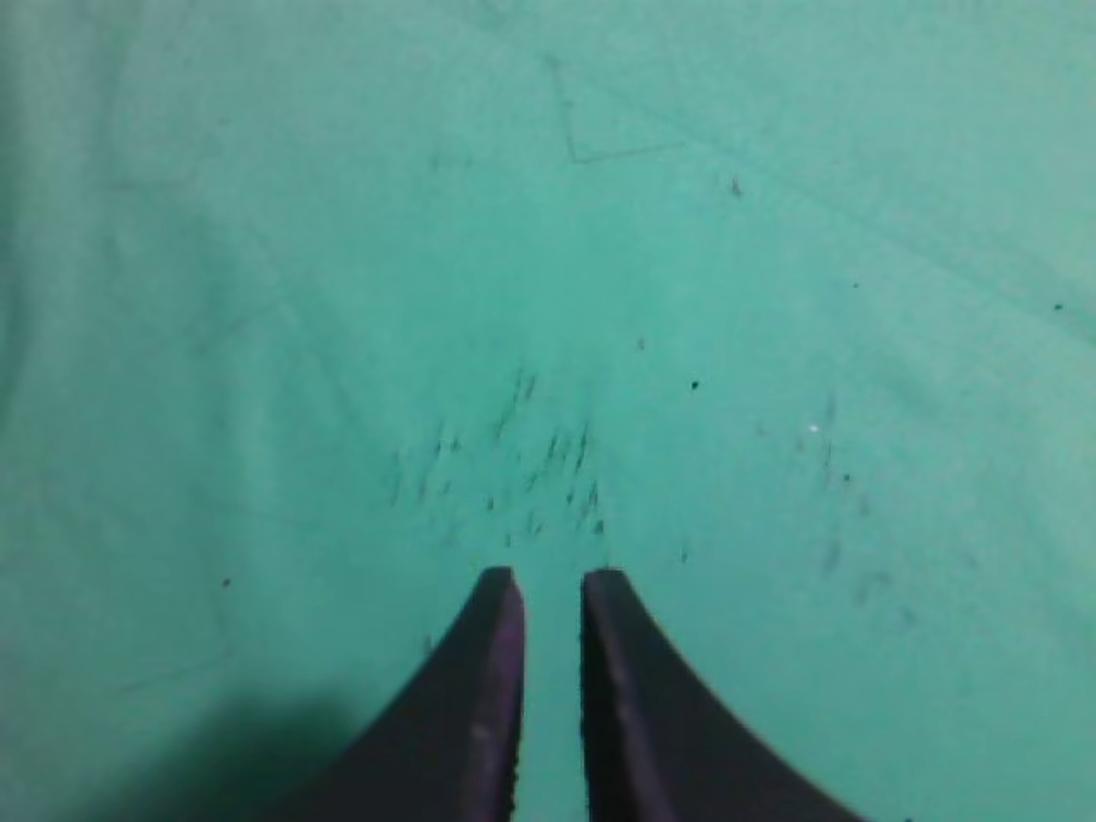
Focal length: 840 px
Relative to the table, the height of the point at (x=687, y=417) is 0.0 cm.
